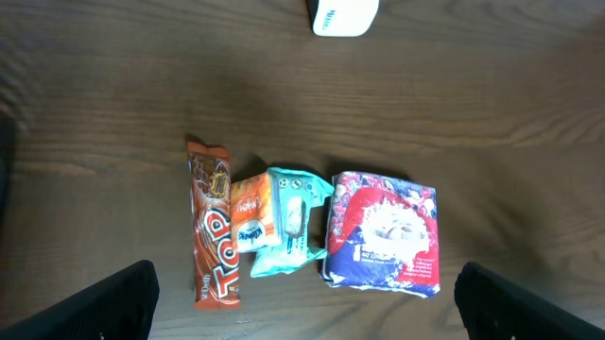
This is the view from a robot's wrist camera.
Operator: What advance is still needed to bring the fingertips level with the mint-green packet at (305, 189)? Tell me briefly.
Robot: About 0.230 m.
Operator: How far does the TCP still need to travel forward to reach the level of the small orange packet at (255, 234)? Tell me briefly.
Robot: About 0.174 m.
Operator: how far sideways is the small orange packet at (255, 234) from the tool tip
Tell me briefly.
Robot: 0.049 m to the left.
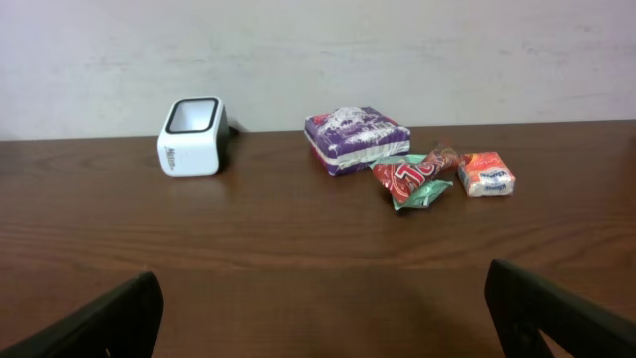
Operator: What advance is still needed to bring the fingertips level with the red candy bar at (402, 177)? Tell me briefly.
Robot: About 0.246 m.
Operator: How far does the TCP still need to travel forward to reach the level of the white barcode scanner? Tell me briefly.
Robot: About 0.385 m.
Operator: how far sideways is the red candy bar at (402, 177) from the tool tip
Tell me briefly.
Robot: 0.093 m to the right.
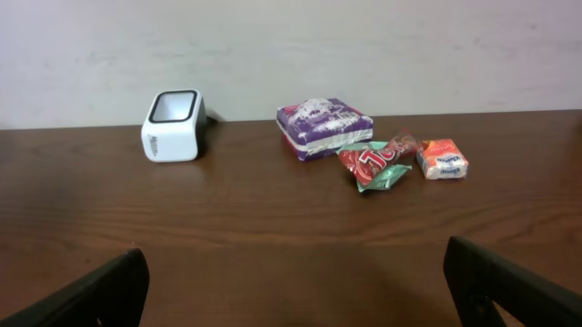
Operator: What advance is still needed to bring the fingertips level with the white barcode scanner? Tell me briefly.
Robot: About 0.380 m.
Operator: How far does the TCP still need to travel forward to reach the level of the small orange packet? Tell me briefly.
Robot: About 0.292 m.
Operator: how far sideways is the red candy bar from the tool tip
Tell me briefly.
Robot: 0.091 m to the right.
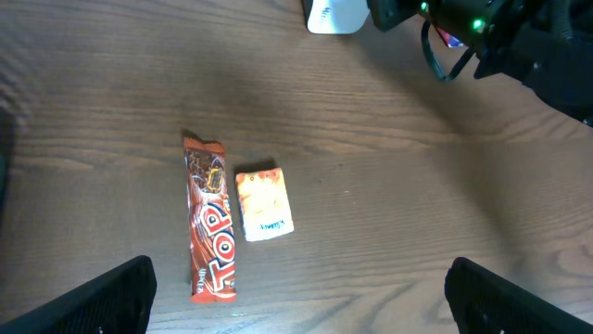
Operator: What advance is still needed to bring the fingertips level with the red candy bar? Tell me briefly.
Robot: About 0.192 m.
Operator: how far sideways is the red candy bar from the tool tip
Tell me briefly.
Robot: 0.094 m to the left.
